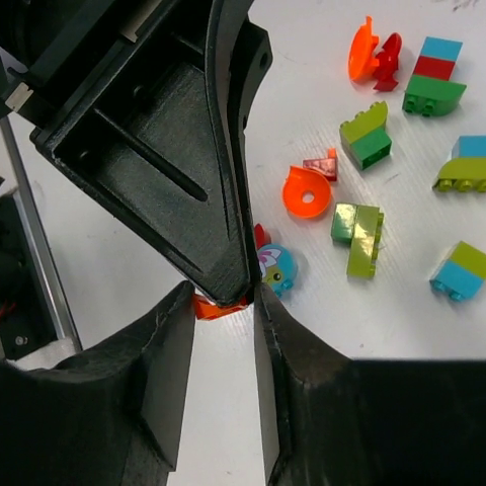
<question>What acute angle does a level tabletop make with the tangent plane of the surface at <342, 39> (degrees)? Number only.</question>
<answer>0</answer>
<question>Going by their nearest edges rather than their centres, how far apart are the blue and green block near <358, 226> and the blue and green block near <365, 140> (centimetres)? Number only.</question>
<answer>3.5</answer>
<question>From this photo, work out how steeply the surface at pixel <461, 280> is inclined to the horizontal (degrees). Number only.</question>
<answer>1</answer>
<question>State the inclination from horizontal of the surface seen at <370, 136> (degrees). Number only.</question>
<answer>1</answer>
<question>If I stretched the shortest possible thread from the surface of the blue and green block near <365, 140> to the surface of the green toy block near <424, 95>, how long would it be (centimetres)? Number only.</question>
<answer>1.6</answer>
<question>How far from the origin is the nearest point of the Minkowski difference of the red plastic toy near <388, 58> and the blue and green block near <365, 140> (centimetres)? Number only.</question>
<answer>2.9</answer>
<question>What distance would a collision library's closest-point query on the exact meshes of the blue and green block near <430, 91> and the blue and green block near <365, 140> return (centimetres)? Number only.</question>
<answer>1.5</answer>
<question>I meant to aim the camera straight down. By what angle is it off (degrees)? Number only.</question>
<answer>19</answer>
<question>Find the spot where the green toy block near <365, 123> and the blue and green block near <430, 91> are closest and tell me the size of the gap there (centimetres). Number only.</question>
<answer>1.5</answer>
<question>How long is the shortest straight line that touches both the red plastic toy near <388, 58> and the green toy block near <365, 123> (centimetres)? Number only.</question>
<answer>2.9</answer>
